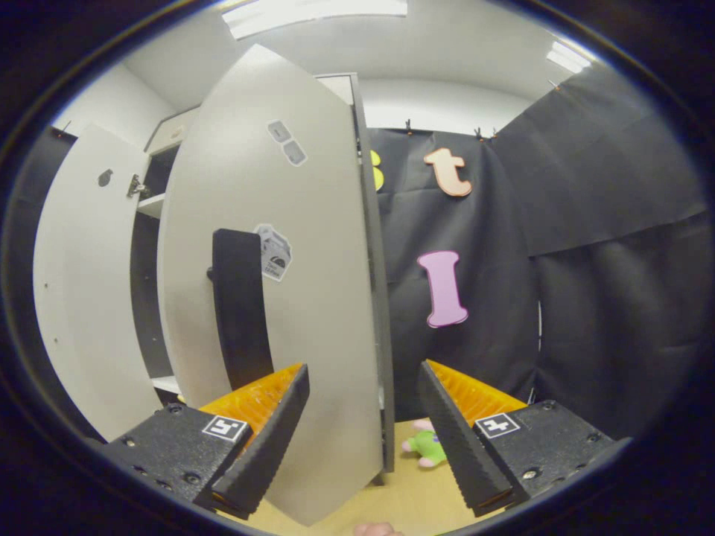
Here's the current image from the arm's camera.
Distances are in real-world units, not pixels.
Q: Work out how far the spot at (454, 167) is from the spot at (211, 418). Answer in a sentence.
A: Measured point to point, the spot at (454, 167) and the spot at (211, 418) are 1.154 m apart.
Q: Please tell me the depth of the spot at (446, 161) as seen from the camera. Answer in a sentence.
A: The distance between the camera and the spot at (446, 161) comes out to 0.929 m.
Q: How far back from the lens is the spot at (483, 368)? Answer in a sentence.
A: The spot at (483, 368) sits 0.843 m from the camera.
